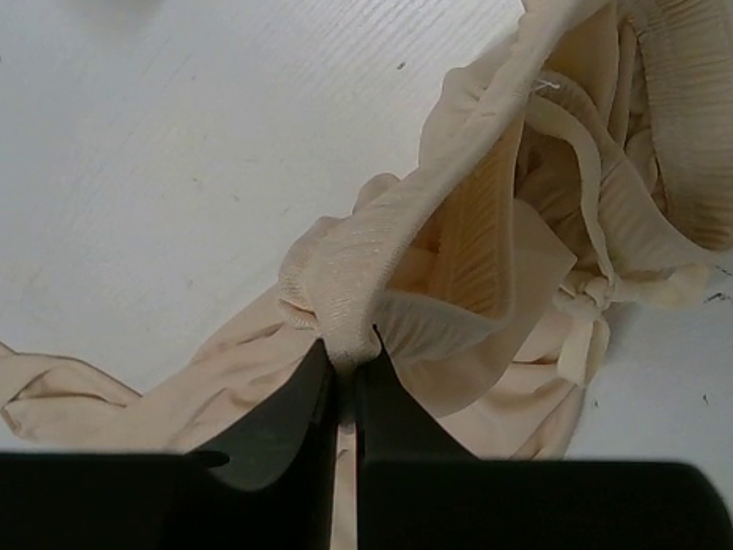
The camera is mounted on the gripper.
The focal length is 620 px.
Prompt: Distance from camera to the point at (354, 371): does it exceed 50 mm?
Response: yes

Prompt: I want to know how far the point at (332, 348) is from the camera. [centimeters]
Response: The depth is 12.5 cm.

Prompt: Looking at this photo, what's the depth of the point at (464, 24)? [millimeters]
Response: 262 mm.

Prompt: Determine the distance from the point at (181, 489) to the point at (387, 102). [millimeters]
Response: About 274 mm apart.

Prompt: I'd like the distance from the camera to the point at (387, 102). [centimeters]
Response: Roughly 29.1 cm from the viewpoint.

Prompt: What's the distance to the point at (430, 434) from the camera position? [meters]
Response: It's 0.084 m away.

